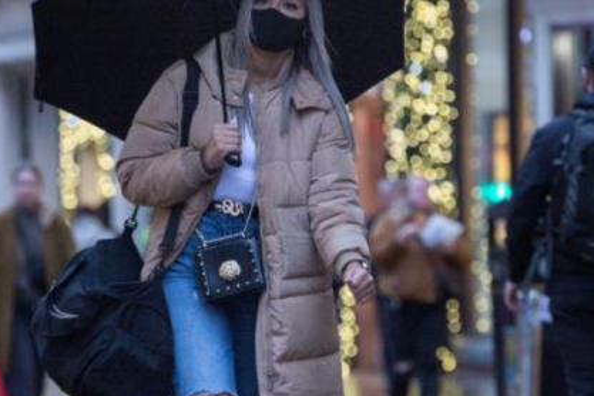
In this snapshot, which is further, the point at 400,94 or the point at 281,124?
the point at 400,94

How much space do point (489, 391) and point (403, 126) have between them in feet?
13.0

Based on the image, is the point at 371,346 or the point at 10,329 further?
the point at 371,346

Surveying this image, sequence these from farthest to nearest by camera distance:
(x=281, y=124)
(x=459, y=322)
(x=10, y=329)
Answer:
(x=459, y=322), (x=10, y=329), (x=281, y=124)

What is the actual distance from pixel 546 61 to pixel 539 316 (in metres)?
9.56

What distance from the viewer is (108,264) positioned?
8030 mm

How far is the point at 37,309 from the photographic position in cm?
801

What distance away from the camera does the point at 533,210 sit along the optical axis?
34.9 ft

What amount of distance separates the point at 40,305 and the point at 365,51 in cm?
138

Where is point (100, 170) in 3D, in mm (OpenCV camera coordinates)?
(-2470, -349, 35709)

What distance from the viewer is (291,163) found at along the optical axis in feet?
26.0

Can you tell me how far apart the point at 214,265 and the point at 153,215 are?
518 mm

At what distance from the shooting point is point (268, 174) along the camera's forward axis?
790cm

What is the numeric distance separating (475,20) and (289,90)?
55.5 feet

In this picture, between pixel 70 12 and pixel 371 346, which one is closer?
pixel 70 12

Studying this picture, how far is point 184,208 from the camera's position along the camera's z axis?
798 centimetres

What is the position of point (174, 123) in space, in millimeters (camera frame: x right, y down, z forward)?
(-348, -213, 8081)

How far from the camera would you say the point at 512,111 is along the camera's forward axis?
2326 cm

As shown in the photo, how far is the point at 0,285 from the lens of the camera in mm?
15758

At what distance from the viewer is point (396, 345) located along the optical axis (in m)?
17.5

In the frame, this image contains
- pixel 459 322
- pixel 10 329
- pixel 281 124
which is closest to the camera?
pixel 281 124

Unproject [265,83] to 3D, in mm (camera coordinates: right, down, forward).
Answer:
(-89, -326, 8079)

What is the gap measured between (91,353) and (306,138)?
2.79 ft
